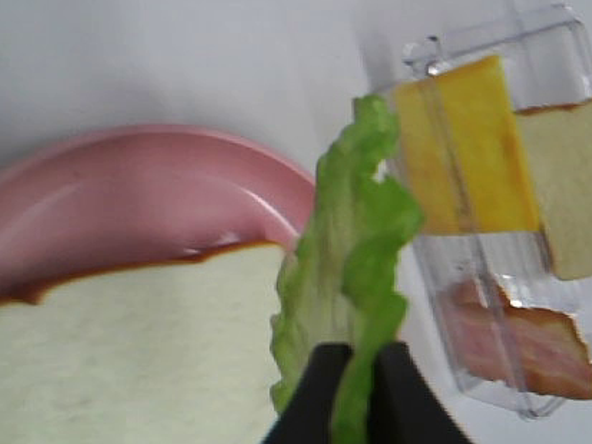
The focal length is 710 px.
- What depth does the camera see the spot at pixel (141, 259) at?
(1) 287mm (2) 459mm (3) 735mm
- (1)
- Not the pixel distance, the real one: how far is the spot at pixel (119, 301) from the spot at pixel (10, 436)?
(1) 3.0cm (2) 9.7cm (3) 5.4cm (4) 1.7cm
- (3)
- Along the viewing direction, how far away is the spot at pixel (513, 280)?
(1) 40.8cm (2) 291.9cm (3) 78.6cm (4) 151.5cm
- (1)
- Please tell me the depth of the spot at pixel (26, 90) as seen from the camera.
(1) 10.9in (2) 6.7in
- (1)
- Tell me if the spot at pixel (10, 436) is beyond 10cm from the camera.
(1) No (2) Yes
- (2)
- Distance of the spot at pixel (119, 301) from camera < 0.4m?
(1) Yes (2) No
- (1)
